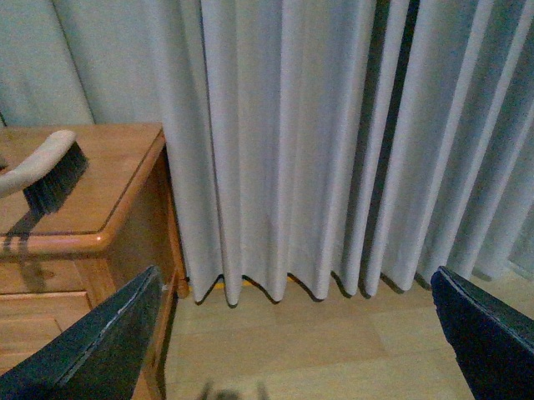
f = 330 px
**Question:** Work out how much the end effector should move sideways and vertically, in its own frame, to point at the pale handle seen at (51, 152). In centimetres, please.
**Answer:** 28.7 cm left; 8.5 cm down.

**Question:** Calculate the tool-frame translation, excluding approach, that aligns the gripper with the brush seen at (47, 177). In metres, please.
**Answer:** 0.290 m left; 0.111 m down.

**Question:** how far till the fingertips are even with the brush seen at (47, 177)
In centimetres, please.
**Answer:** Roughly 30.5 cm.

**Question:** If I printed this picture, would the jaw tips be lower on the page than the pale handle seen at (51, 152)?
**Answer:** Yes.

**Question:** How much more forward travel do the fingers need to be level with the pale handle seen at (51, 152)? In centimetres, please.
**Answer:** Roughly 32.4 cm.

